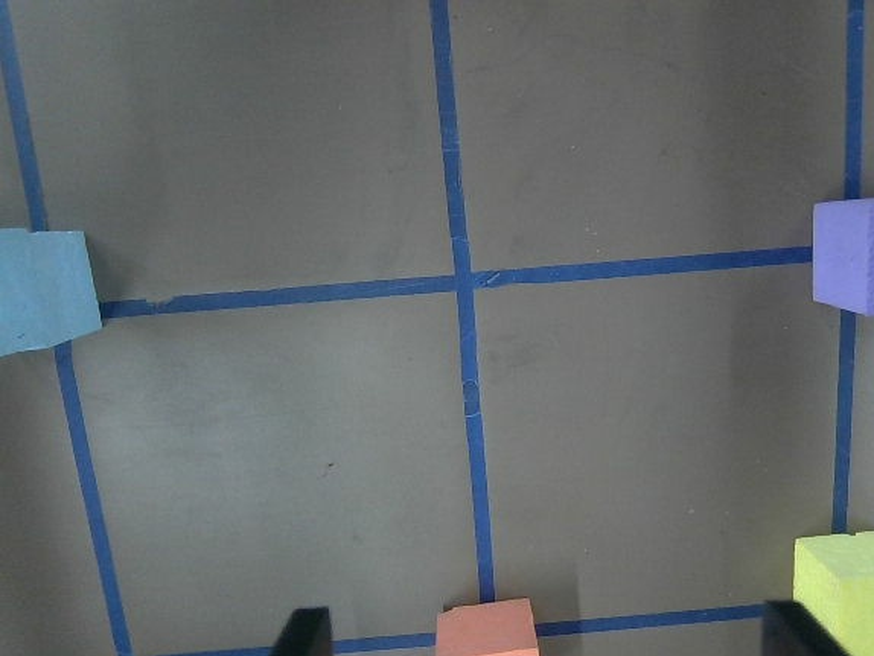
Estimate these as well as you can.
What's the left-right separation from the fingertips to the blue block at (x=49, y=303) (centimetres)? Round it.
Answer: 25 to the left
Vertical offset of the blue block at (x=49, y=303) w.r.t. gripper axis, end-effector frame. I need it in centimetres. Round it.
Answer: 7 up
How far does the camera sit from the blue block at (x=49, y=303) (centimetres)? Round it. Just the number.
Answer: 38
